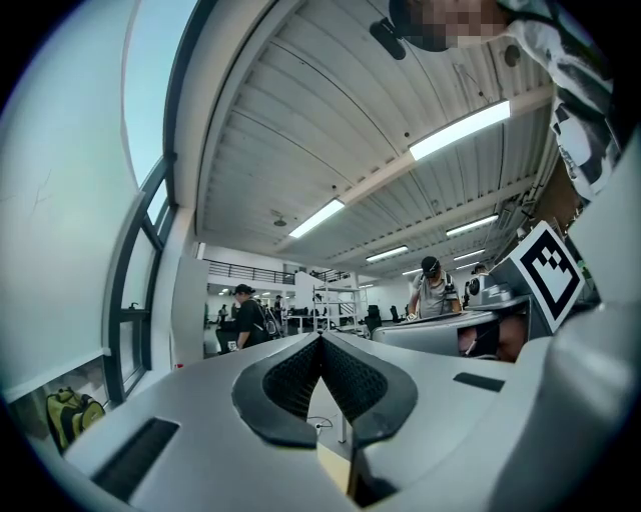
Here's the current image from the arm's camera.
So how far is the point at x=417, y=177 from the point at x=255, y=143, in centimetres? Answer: 215.9 cm.
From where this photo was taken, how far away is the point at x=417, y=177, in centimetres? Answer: 182.0 cm.
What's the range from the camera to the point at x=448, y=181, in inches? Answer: 70.9 in.
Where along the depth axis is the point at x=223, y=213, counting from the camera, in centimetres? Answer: 242.7 cm.
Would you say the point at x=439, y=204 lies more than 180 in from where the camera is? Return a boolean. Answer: False
